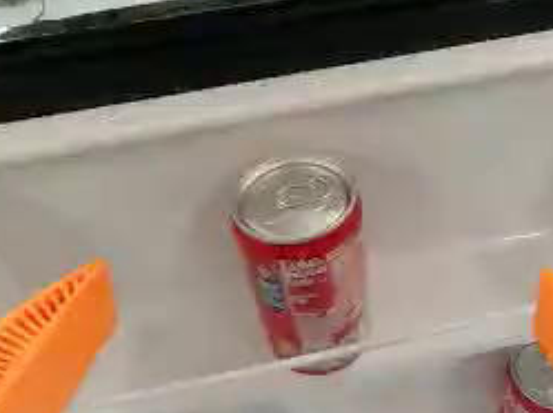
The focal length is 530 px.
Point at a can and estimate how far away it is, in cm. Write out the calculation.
Location: (296, 223)
Edge pixels: (244, 259), (362, 254)
Apparent size = sqrt((362 - 244)**2 + (259 - 254)**2) = 118 px
Physical size ~ 4.9 cm
Distance = focal length * physical size / apparent size = 530 * 4.9 / 118 = 22.0 cm
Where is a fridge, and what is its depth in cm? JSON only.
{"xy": [534, 107], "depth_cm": 24.9}
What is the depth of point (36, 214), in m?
0.236
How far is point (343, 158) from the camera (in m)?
0.247
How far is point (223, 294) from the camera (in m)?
0.286
